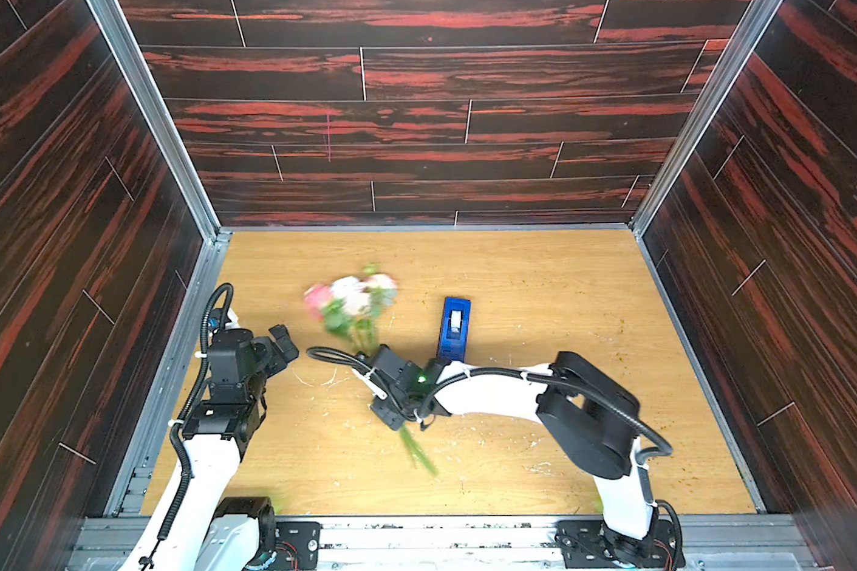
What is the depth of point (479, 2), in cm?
79.6
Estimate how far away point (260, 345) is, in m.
0.733
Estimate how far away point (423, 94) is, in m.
0.931
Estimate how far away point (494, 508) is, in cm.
79.3
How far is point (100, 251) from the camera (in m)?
0.816
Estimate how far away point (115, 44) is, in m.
0.839
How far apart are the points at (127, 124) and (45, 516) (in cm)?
70.8
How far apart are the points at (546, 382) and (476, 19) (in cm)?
66.0
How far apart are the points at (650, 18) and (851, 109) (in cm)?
34.7
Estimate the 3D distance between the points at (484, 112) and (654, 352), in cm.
64.9
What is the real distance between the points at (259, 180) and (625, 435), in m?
0.950
